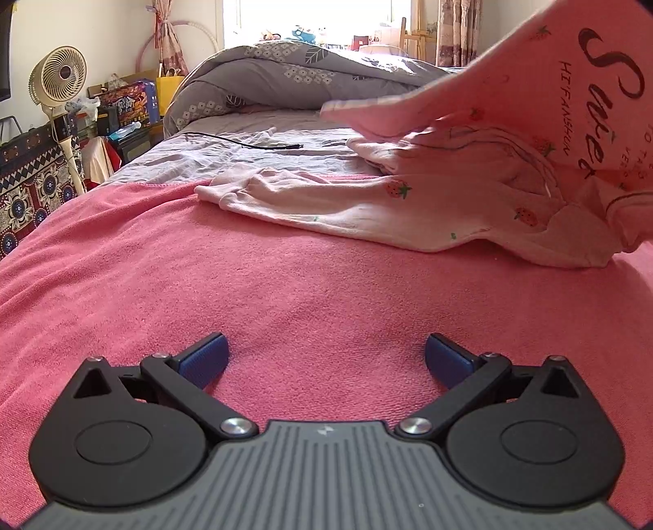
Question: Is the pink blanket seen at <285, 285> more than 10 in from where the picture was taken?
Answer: no

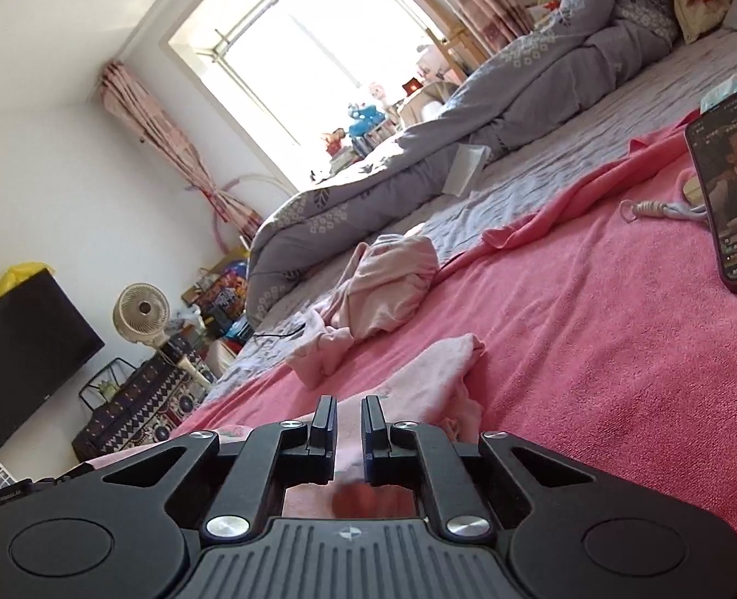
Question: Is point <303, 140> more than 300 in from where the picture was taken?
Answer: no

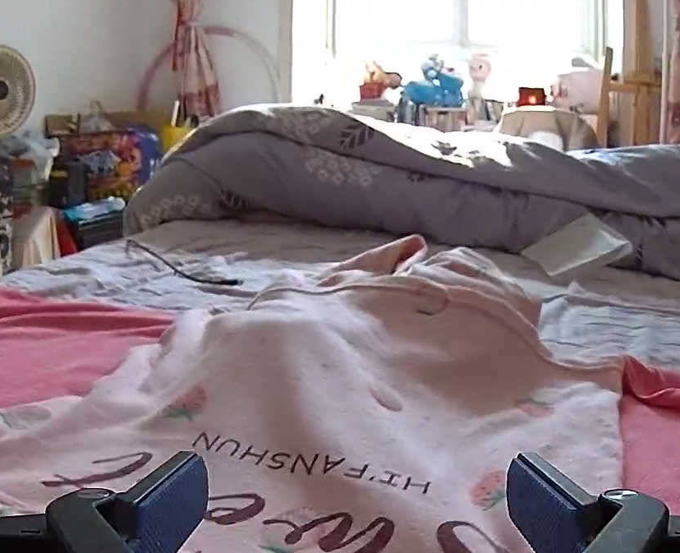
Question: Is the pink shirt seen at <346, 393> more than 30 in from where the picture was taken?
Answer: no

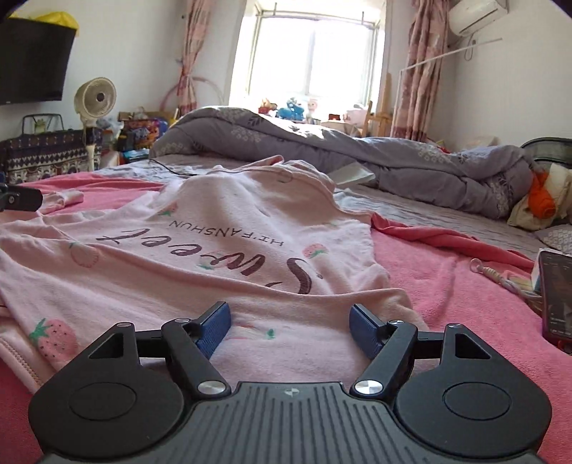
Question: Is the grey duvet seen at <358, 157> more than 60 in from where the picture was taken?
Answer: no

